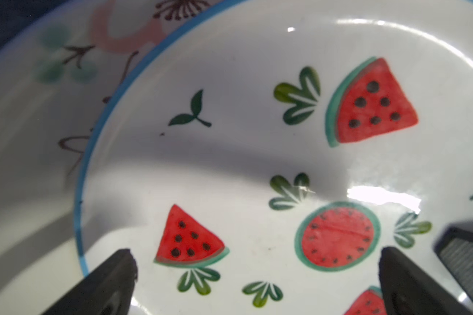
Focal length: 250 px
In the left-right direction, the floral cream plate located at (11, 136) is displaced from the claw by 72 mm left.
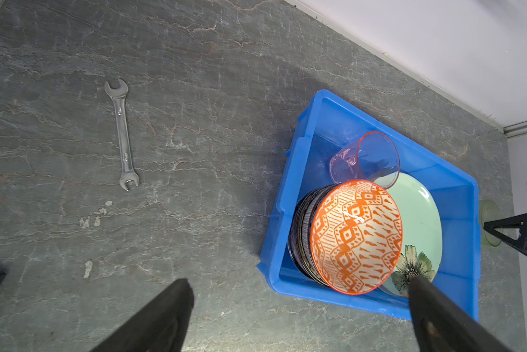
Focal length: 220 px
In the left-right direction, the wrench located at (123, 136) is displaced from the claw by 217 mm left.
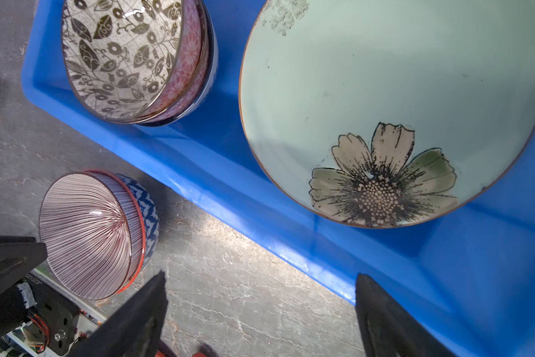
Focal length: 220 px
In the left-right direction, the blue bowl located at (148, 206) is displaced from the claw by 109 mm left.
